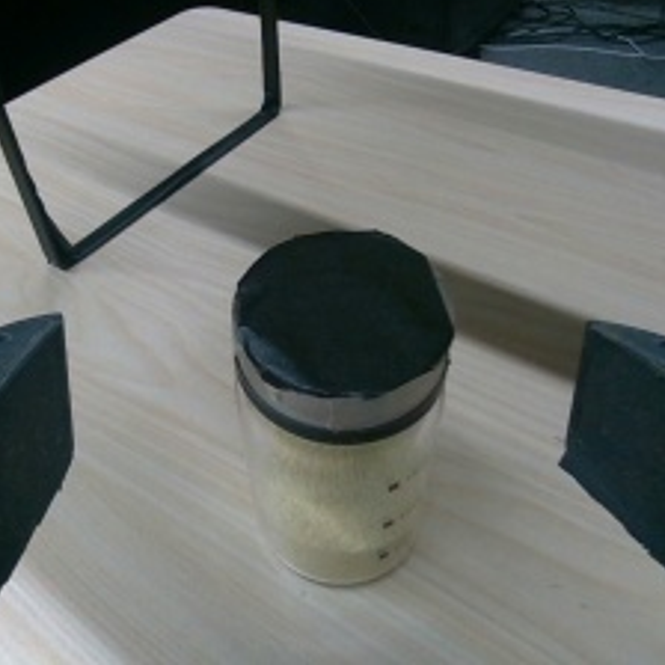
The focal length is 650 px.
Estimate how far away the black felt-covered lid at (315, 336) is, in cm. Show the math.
Actual size ~ 5.0 cm
Edges: (236, 336), (452, 336)
Apparent size = 452 - 236 = 216 px
Depth = focal length * actual size / apparent size = 650 * 5.0 / 216 = 15.0 cm
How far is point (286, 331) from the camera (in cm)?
15.2
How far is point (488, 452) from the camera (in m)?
0.247
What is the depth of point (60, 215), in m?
0.384
